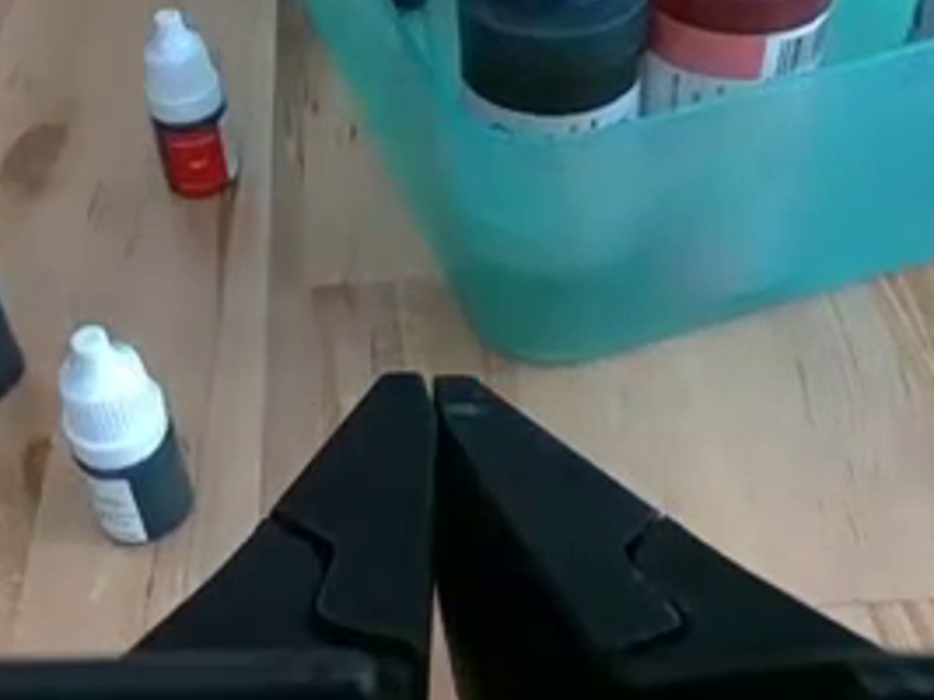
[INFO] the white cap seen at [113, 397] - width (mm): 16
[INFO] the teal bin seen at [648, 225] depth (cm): 20.8
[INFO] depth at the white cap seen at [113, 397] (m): 0.196
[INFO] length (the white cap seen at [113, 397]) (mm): 24
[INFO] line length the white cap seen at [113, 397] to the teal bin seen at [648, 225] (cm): 10.0
